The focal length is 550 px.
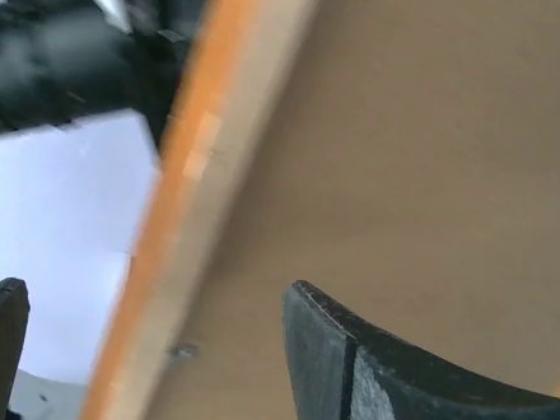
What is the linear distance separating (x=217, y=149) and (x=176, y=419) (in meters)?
0.14

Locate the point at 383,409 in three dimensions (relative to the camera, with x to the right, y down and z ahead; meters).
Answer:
(0.014, 0.028, 0.081)

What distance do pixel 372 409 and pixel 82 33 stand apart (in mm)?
174

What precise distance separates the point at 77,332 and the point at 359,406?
864mm

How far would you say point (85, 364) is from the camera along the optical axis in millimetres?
899

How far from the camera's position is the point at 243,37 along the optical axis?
13.4 centimetres

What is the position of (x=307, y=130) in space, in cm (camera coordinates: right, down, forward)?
(0.8, -2.5, 17.9)

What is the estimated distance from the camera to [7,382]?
120 millimetres

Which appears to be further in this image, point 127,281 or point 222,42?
point 127,281

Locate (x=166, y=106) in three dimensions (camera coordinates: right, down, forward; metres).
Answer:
(-0.046, -0.041, 0.217)

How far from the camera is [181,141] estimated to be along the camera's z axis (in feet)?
0.51

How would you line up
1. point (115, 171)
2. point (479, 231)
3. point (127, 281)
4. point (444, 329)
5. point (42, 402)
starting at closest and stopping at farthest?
point (127, 281) < point (479, 231) < point (444, 329) < point (42, 402) < point (115, 171)

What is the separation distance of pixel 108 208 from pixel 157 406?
24.41 inches

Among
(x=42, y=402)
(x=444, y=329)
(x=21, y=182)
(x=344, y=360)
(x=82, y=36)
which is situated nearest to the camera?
(x=344, y=360)

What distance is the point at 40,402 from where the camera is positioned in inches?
16.46

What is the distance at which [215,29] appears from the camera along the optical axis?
5.64 inches

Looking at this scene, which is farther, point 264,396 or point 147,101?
point 264,396

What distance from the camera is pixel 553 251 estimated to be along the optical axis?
0.28 m

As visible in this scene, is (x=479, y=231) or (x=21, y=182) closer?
(x=479, y=231)

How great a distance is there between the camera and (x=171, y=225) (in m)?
0.15

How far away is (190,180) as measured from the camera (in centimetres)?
15.1

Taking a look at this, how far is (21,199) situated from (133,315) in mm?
624

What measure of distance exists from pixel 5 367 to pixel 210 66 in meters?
0.09
